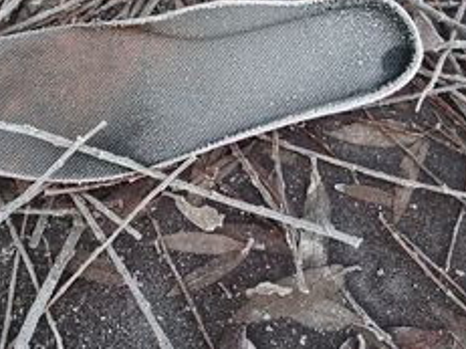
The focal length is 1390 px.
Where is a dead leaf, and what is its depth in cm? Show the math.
Location: (305, 303)
Endpoints: (235, 313), (345, 299)
Apparent size = √((345 - 235)² + (313 - 299)²) = 111 px
True size ≈ 5.9 cm
Depth = focal length · true size / apparent size = 1390 · 5.9 / 111 = 73.9 cm
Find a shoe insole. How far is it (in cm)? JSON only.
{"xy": [166, 81], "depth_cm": 74.0}
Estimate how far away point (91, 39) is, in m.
0.732
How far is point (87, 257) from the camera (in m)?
0.726
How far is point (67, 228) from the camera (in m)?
0.729
